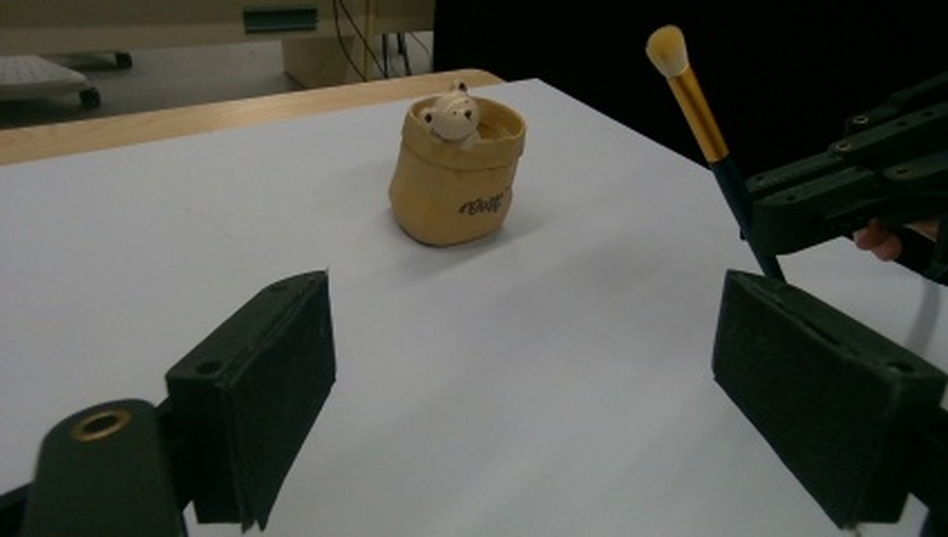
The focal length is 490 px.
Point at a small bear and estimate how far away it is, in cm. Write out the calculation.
Pixel: (452, 115)
Edges: (438, 99), (474, 139)
Apparent size = √((474 − 438)² + (139 − 99)²) = 54 px
True size ≈ 3.0 cm
Distance from the camera = focal length × true size ÷ apparent size = 490 × 3.0 ÷ 54 = 27.2 cm
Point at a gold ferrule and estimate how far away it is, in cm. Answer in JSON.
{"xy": [685, 88], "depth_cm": 15.5}
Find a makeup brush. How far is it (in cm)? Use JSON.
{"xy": [667, 50], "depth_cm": 14.7}
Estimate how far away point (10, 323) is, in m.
0.23
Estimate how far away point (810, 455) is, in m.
0.07
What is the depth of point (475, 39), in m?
1.39
